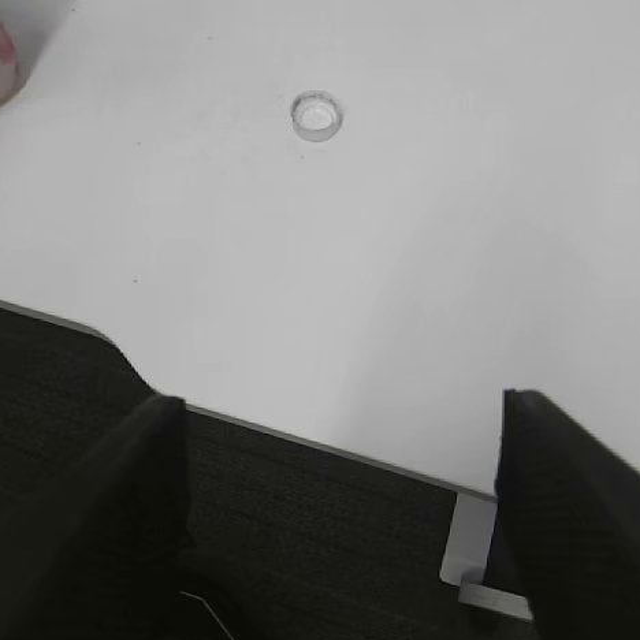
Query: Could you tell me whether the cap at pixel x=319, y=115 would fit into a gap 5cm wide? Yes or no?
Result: Yes
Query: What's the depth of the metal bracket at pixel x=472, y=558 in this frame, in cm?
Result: Approximately 93.3cm
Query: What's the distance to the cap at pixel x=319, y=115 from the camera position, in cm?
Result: Approximately 41.2cm
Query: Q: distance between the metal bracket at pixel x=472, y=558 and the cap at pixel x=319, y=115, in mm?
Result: Approximately 724mm
